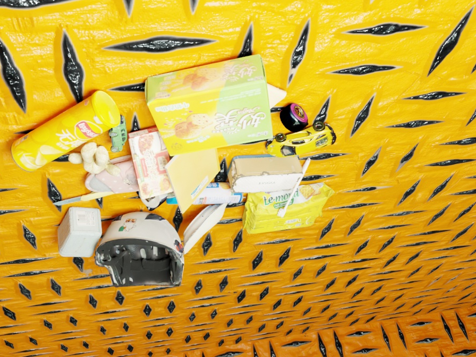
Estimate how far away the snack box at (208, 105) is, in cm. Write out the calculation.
Edge pixels: (151, 115), (268, 91)
True span parallel to the image plane ≈ 21.8 cm
Span in pixels = √((268 − 151)² + (115 − 91)²) = 119 px
Focal length ≈ 490 px
Distance from the camera = focal length × true span ÷ span in pixels = 490 × 21.8 ÷ 119 = 89.8 cm
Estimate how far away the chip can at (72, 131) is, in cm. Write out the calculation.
Edge pixels: (15, 162), (115, 102)
True span parallel to the image plane ≈ 21.7 cm
Span in pixels = √((115 − 15)² + (162 − 102)²) = 117 px
Distance from the camera = focal length × true span ÷ span in pixels = 490 × 21.7 ÷ 117 = 90.9 cm
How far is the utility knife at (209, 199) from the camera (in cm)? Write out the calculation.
Edge pixels: (166, 202), (244, 198)
True span parallel to the image plane ≈ 20.4 cm
Span in pixels = √((244 − 166)² + (202 − 198)²) = 78 px
Distance from the camera = focal length × true span ÷ span in pixels = 490 × 20.4 ÷ 78 = 128.2 cm
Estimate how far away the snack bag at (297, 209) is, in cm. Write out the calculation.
Edge pixels: (244, 207), (332, 194)
True span parallel to the image plane ≈ 24.7 cm
Span in pixels = √((332 − 244)² + (207 − 194)²) = 89 px
Distance from the camera = focal length × true span ÷ span in pixels = 490 × 24.7 ÷ 89 = 136.0 cm
